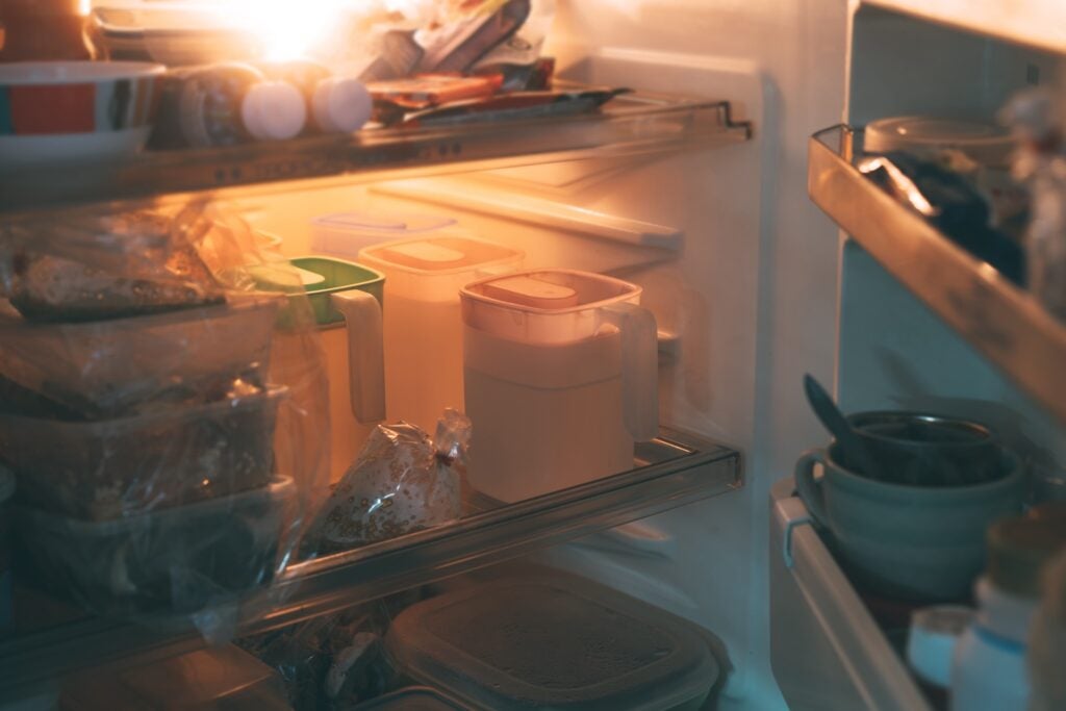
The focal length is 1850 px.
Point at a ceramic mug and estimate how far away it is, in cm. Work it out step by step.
Position in the image: (908, 525)
Opposite edges: (810, 512), (1019, 512)
Size in pixels = 1019 − 810 = 209 px
True size ≈ 12.5 cm
Distance from the camera = focal length × true size ÷ size in pixels = 1850 × 12.5 ÷ 209 = 110.6 cm
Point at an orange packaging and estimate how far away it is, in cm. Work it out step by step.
Position in the image: (434, 90)
Opposite edges: (370, 94), (502, 82)
Size in pixels = √((502 − 370)² + (94 − 82)²) = 133 px
True size ≈ 10.2 cm
Distance from the camera = focal length × true size ÷ size in pixels = 1850 × 10.2 ÷ 133 = 141.9 cm
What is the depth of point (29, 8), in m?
1.300
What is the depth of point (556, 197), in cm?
170.6
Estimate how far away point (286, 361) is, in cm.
133.6
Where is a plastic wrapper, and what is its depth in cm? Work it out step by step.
Position in the image: (396, 485)
Opposite edges: (312, 544), (468, 432)
Size in pixels = √((468 − 312)² + (544 − 432)²) = 192 px
True size ≈ 14.9 cm
Distance from the camera = focal length × true size ÷ size in pixels = 1850 × 14.9 ÷ 192 = 143.6 cm
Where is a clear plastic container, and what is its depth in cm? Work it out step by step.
Position in the image: (163, 552)
Opposite edges: (37, 567), (278, 537)
Size in pixels = √((278 − 37)² + (567 − 537)²) = 243 px
True size ≈ 16.4 cm
Distance from the camera = focal length × true size ÷ size in pixels = 1850 × 16.4 ÷ 243 = 124.9 cm
